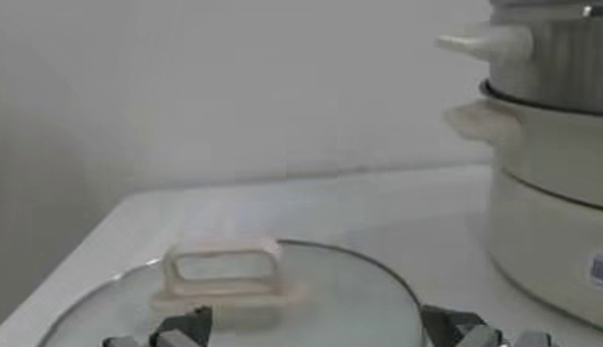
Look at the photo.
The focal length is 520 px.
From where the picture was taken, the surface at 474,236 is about 0.51 m away.
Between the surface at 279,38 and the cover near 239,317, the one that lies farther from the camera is the surface at 279,38.
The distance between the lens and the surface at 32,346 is 0.38 m.
